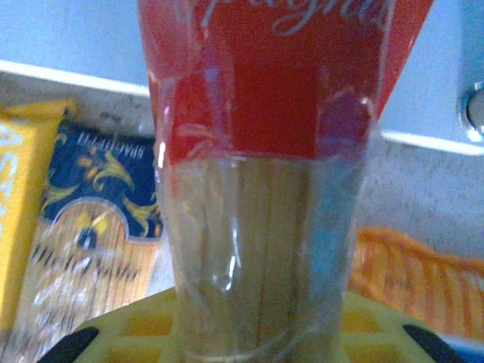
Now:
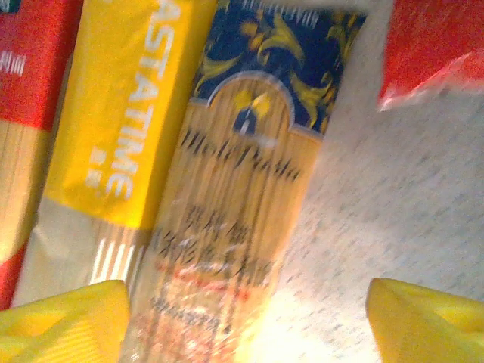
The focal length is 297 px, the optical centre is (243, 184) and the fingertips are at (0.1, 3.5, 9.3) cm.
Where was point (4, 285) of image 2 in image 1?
out of view
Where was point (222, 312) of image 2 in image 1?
out of view
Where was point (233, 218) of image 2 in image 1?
[83, 316]
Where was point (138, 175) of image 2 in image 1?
out of view
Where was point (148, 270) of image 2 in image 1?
out of view
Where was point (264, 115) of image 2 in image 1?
[103, 232]
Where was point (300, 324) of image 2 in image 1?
out of view
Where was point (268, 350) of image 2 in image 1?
out of view
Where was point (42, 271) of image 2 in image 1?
out of view
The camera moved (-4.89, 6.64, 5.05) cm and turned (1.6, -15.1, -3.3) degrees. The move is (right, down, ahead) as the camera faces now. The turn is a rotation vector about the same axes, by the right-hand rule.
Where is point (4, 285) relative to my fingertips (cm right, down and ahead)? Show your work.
In image 1: out of view, so can't triangulate
Depth by eye ~ 19.1 cm
Right of the camera ~ -15.6 cm
Down from the camera ~ 6.6 cm
Offset = (right, down, depth) - fingertips = (-15.6, 6.6, 19.1) - (0.1, 3.5, 9.3) = (-15.7, 3.1, 9.8) cm
Between the fingers? no
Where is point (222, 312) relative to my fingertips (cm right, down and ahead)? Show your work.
In image 1: out of view, so can't triangulate
Depth by eye ~ 15.5 cm
Right of the camera = (x - centre x) * depth / focal length = (222 - 243) * 15.5 / 297 = -1.1 cm
Down from the camera = (y - centre y) * depth / focal length = (312 - 184) * 15.5 / 297 = 6.7 cm
Offset = (right, down, depth) - fingertips = (-1.1, 6.7, 15.5) - (0.1, 3.5, 9.3) = (-1.2, 3.2, 6.2) cm
Between the fingers? no
